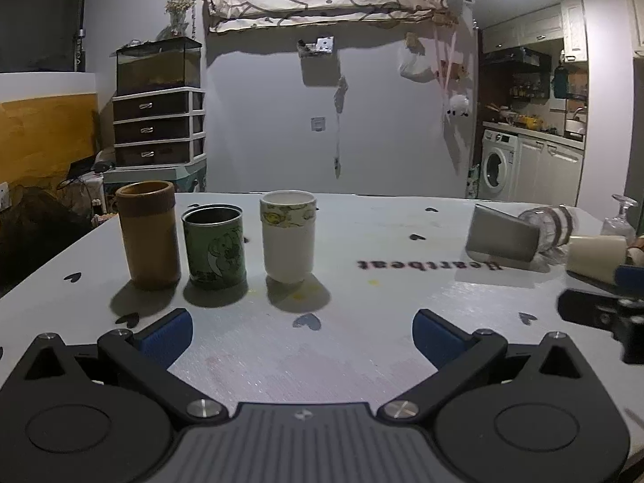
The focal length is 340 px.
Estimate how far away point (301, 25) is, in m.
1.097
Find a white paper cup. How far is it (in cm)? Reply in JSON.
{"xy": [585, 261], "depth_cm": 36.3}
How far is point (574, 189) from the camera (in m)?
1.640
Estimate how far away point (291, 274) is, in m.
0.388
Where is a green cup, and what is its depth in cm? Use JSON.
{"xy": [212, 227], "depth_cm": 35.5}
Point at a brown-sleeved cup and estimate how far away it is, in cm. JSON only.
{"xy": [145, 205], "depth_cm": 33.5}
